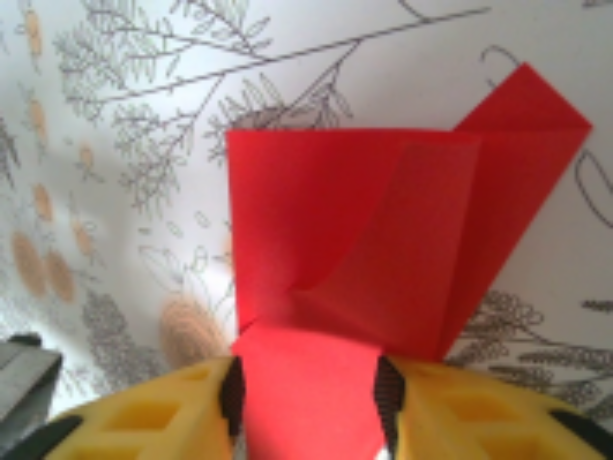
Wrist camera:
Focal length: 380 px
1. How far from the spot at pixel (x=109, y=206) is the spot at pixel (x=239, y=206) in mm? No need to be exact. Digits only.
76
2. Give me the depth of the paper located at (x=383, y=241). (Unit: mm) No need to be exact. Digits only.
81
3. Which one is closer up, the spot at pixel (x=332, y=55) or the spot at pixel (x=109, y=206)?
spot at pixel (x=332, y=55)
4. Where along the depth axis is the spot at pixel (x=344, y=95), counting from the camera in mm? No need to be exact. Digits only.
82
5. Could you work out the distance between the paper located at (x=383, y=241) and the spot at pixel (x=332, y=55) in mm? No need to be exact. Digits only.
42
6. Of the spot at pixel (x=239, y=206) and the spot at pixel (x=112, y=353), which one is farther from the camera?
spot at pixel (x=112, y=353)
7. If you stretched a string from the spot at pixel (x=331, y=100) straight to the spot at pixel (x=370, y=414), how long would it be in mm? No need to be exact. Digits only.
79
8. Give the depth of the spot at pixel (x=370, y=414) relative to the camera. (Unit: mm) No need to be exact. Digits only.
97
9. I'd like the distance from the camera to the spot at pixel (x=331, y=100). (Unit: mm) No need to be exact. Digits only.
84
